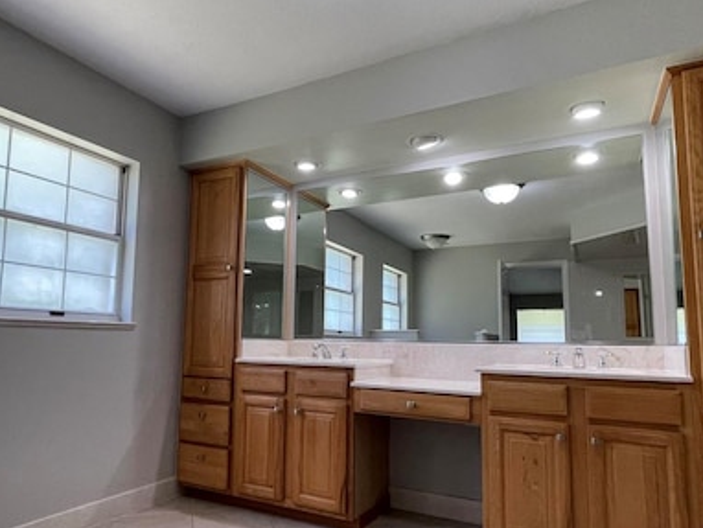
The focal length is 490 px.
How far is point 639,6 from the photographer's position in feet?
7.25

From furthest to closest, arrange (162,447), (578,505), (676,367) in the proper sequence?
1. (162,447)
2. (676,367)
3. (578,505)

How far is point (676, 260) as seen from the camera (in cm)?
255

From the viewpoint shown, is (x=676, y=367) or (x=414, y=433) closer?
(x=676, y=367)

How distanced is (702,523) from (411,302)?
1752mm

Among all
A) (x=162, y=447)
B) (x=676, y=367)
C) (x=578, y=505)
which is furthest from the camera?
(x=162, y=447)

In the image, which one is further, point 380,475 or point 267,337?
point 267,337

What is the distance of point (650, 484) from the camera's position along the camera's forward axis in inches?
78.7

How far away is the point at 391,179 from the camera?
336 cm

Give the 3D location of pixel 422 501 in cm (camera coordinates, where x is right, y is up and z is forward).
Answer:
(41, -143, 293)

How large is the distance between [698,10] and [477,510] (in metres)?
2.56

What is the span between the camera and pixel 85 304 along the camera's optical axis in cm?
276

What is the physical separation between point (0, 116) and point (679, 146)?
3.10m

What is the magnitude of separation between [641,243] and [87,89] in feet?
10.2

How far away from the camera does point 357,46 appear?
2.60m

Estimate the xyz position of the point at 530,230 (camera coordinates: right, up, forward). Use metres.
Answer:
(1.04, 0.18, 3.03)

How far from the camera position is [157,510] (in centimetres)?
280

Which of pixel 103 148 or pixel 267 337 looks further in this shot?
pixel 267 337

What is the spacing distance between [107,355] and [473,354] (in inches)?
84.3

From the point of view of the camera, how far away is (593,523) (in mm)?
2056

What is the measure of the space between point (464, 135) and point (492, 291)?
92cm

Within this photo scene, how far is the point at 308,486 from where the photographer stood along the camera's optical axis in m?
2.65

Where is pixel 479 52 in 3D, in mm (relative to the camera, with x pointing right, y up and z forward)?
(599, 1005, 2490)
